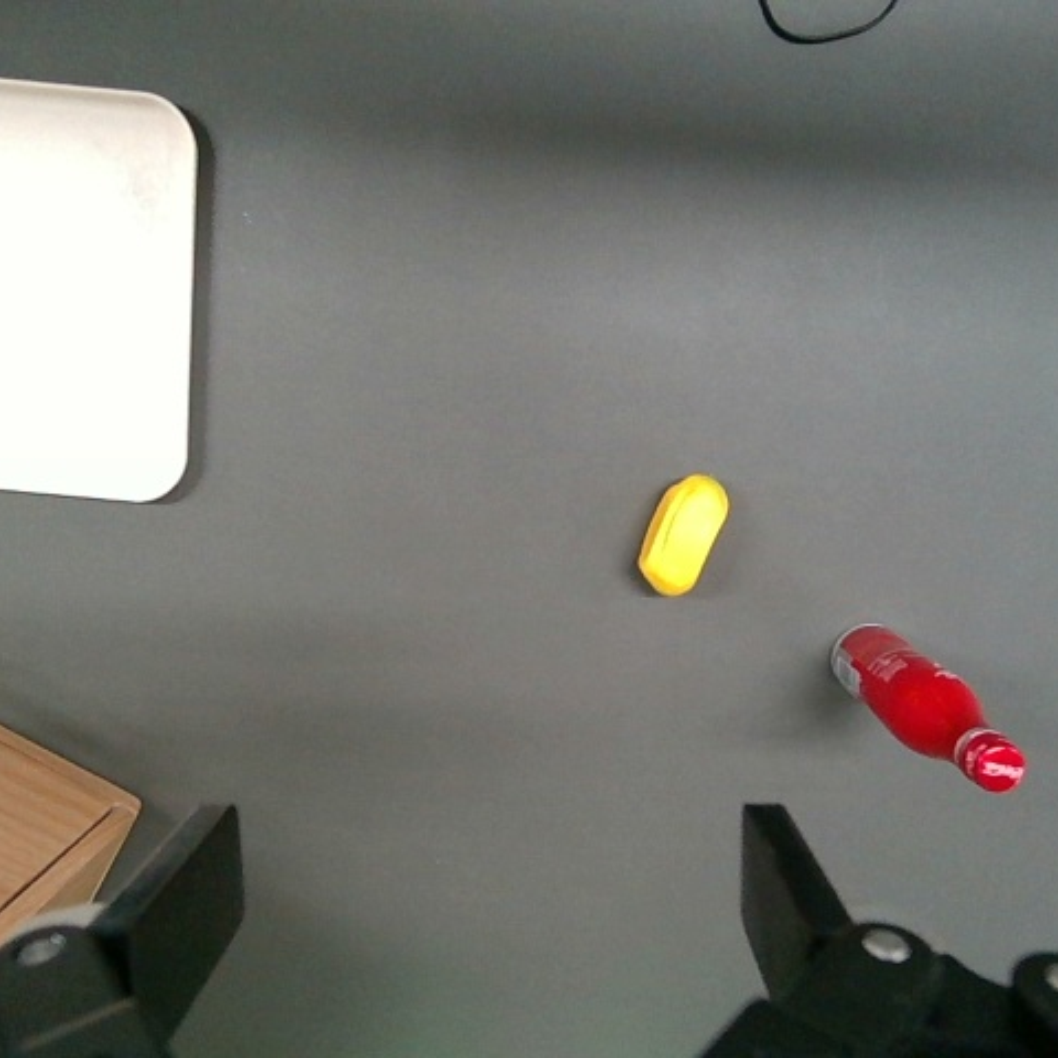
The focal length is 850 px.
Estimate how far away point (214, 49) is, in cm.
54.4
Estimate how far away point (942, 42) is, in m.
0.551
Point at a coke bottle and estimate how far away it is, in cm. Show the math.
Location: (929, 706)
Edges: (905, 744), (954, 674)
Size in pixels = sqrt((954 - 905)**2 + (744 - 674)**2) = 85 px
True size ~ 5.0 cm
Depth = focal length * true size / size in pixels = 850 * 5.0 / 85 = 50.0 cm
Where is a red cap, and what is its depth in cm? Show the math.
Location: (992, 761)
Edges: (972, 780), (1011, 741)
Size in pixels = sqrt((1011 - 972)**2 + (780 - 741)**2) = 55 px
True size ~ 2.8 cm
Depth = focal length * true size / size in pixels = 850 * 2.8 / 55 = 43.3 cm
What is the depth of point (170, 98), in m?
0.548
